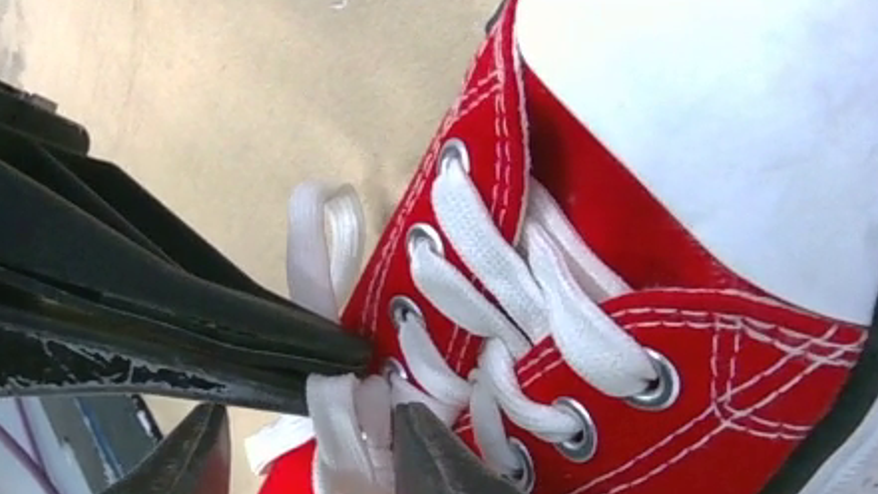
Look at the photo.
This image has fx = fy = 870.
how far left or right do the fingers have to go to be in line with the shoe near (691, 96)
right: 4.6 cm

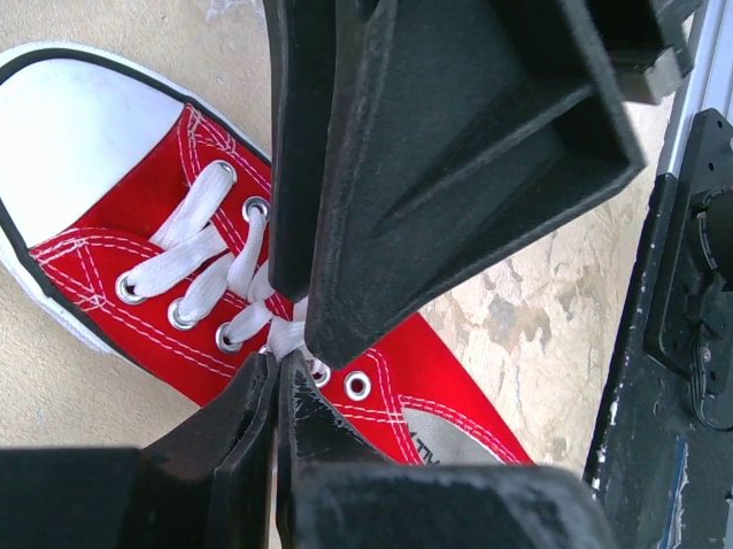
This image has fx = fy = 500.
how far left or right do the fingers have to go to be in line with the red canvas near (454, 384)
right: 6.1 cm

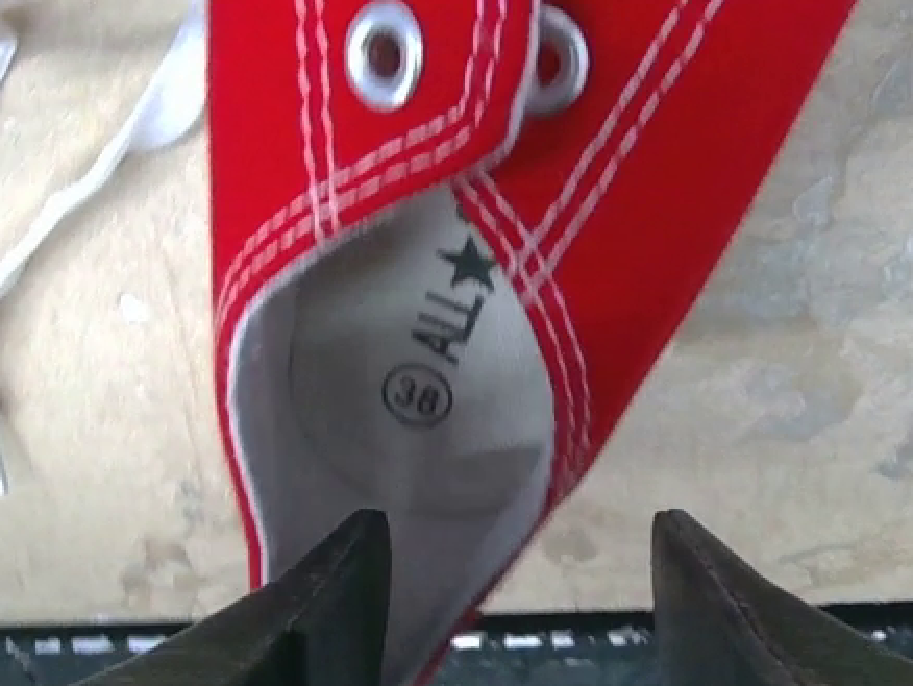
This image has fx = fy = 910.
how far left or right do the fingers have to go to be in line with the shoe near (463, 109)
left: 0.5 cm

